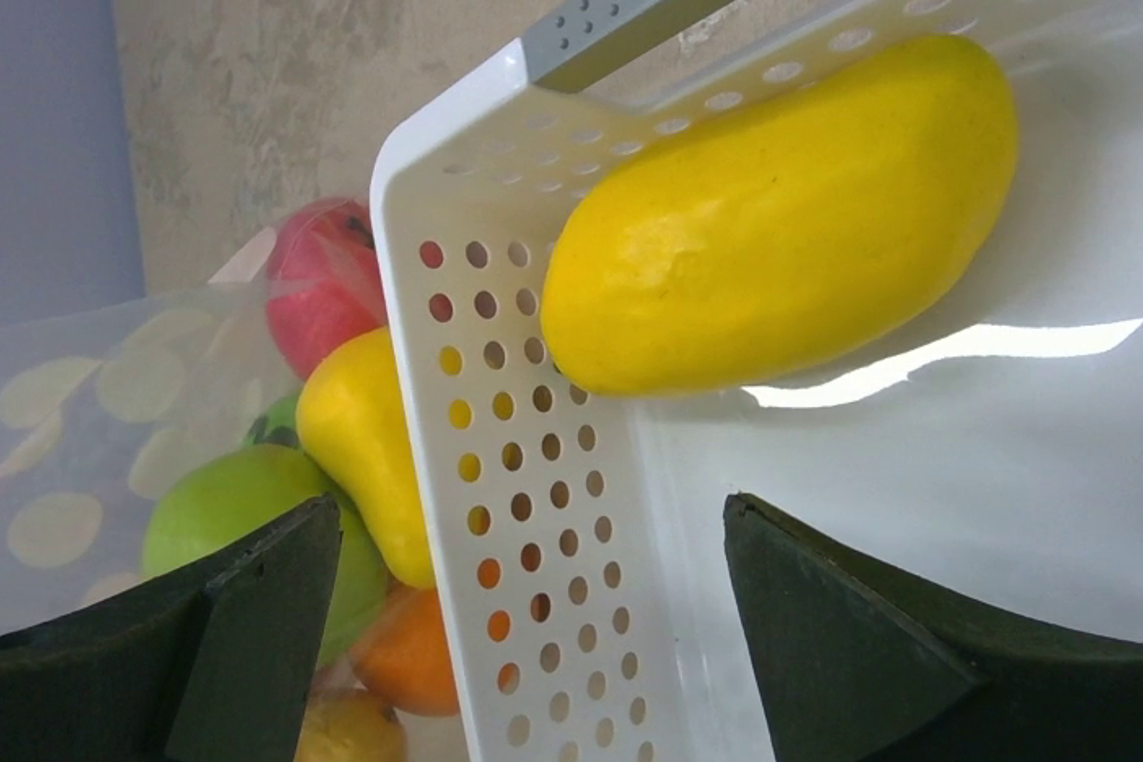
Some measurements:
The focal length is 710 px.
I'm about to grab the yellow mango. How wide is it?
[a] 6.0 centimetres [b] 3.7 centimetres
[a]

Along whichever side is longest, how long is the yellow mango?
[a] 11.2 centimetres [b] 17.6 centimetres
[a]

